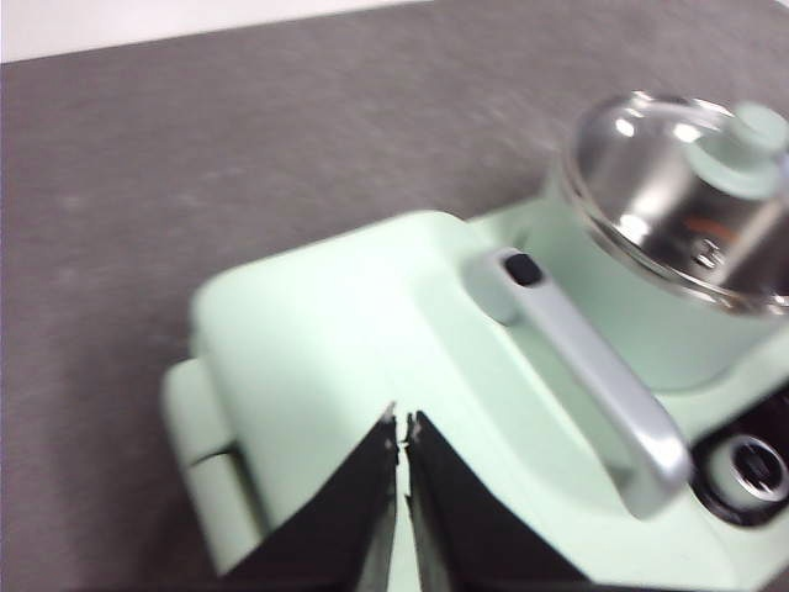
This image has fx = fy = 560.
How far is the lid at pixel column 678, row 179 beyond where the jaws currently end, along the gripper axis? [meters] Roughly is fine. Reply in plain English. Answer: The forward offset of the lid at pixel column 678, row 179 from the gripper's fingertips along the gripper's axis is 0.19 m.
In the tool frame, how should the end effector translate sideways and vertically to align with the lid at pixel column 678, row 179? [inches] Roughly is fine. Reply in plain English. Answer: Aligning the claw with the lid at pixel column 678, row 179 in the gripper frame takes 6 in right and 1 in up.
